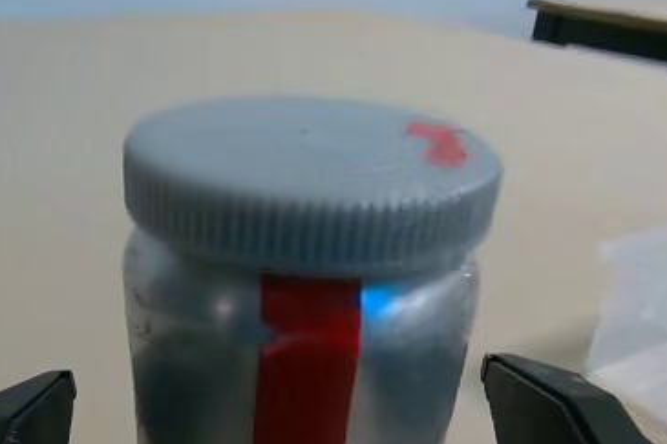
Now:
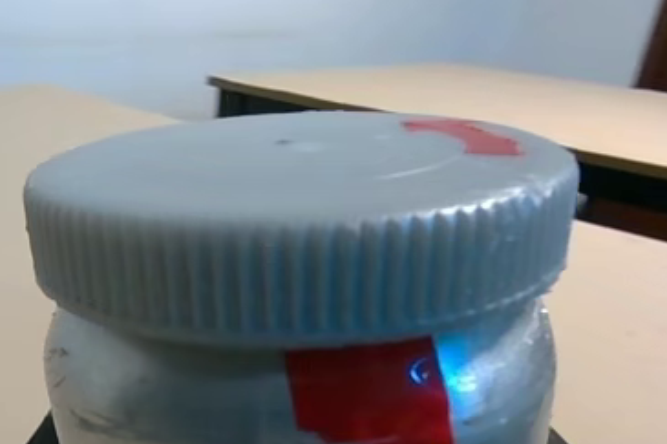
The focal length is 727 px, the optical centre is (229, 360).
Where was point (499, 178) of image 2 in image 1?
on the gripper
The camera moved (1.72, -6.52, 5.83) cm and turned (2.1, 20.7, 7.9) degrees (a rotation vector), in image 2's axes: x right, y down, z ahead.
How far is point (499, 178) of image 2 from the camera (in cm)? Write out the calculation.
Match in image 1: it moves with the camera, so can't triangulate
Depth by eye ≈ 6.5 cm
